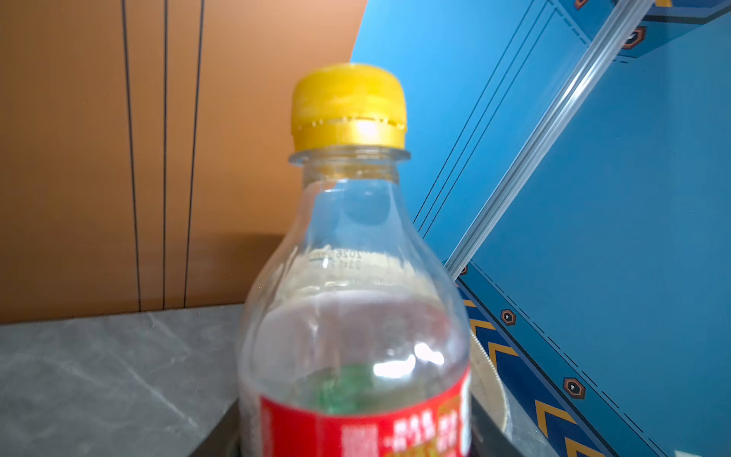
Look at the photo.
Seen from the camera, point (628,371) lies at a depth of 21.6 inches.
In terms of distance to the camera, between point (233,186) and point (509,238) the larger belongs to point (509,238).
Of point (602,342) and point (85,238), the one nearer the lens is point (85,238).
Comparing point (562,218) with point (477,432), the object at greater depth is point (562,218).
